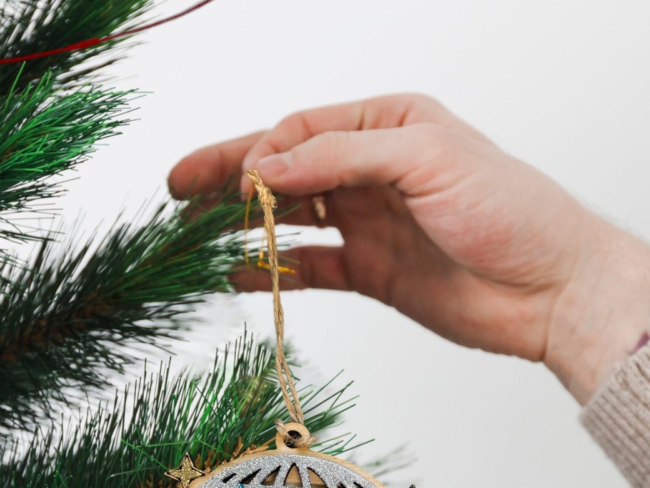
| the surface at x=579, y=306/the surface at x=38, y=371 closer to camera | the surface at x=38, y=371 |
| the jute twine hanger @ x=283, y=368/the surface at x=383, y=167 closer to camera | the jute twine hanger @ x=283, y=368 |
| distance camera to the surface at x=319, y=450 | 20.2 in |
